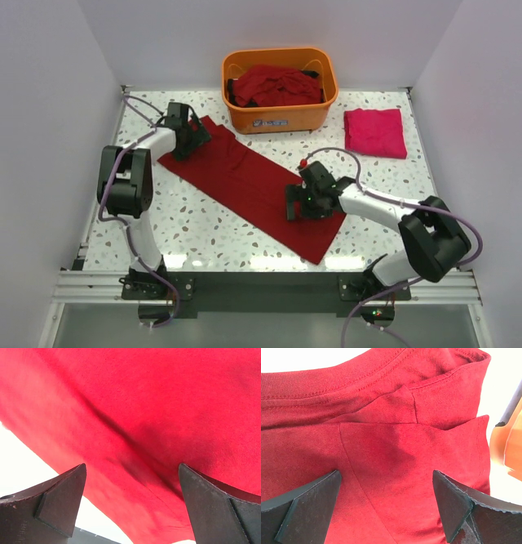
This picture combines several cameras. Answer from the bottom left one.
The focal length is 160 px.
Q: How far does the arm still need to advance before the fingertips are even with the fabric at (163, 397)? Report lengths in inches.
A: ~1.0 inches.
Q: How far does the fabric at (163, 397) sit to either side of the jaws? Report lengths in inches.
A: Right by 0.9 inches.
